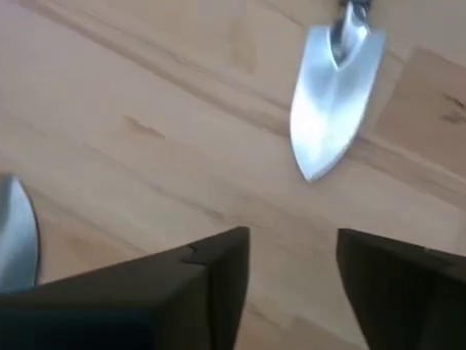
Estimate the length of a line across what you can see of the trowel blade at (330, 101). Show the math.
Physical size ≈ 3.2 cm
Opposite edges: (294, 93), (365, 109)
Size in pixels = √((365 − 294)² + (109 − 93)²) = 73 px
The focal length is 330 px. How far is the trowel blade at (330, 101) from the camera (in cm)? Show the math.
Distance = focal length × physical size / size in pixels = 330 × 3.2 / 73 = 14.5 cm
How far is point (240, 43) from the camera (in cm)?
15.4
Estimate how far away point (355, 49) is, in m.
0.15
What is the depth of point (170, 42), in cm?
15.6
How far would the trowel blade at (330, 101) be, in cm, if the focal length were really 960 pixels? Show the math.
Distance = focal length × physical size / size in pixels = 960 × 3.2 / 73 = 42.1 cm
